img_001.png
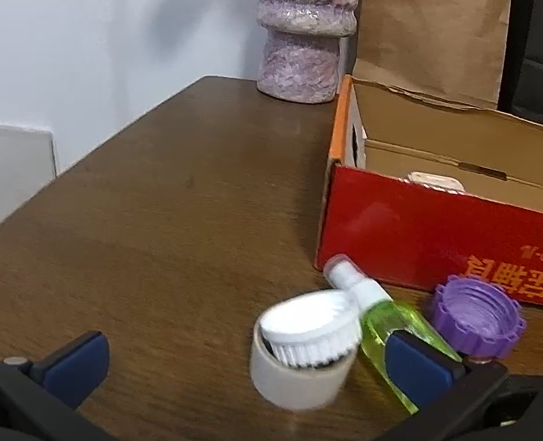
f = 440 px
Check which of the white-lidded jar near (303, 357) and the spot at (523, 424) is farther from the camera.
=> The more distant is the white-lidded jar near (303, 357).
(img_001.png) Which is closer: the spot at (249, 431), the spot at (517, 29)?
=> The spot at (249, 431), I think.
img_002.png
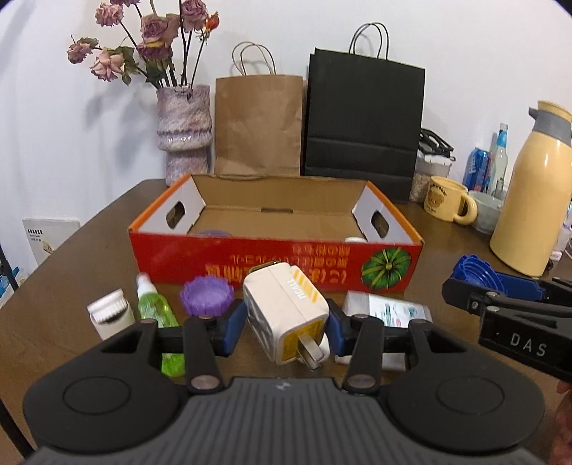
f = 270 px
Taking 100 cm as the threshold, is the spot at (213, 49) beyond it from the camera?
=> No.
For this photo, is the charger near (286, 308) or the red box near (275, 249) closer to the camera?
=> The nearer one is the charger.
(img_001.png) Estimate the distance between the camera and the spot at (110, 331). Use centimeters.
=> Around 19.9 cm.
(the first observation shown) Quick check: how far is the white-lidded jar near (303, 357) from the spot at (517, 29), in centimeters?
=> It's about 53.1 cm.
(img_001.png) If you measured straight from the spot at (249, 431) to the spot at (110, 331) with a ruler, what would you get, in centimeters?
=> That's roughly 8.6 cm.
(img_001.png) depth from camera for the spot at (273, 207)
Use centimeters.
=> Estimated at 31.5 cm.
